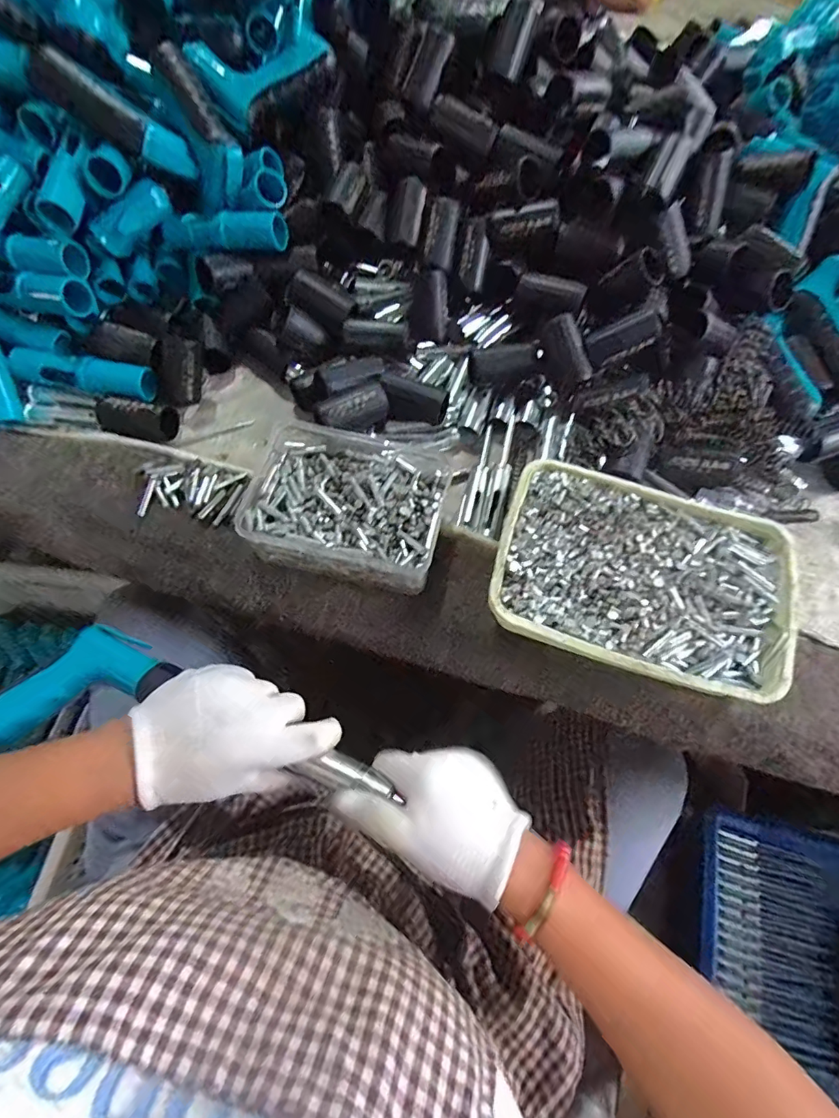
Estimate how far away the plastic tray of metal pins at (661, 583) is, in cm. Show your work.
Edges: (497, 544), (798, 629)
Actual size ≈ 23.3 cm
Size in pixels = √((798 − 497)² + (629 − 544)²) = 313 px
Focal length ≈ 490 px
Distance = focal length × actual size ÷ size in pixels = 490 × 23.3 ÷ 313 = 36.5 cm
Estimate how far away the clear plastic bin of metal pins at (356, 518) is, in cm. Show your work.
Edges: (248, 486), (440, 531)
Actual size ≈ 15.6 cm
Size in pixels = √((440 − 248)² + (531 − 486)²) = 197 px
Distance = focal length × actual size ÷ size in pixels = 490 × 15.6 ÷ 197 = 38.8 cm
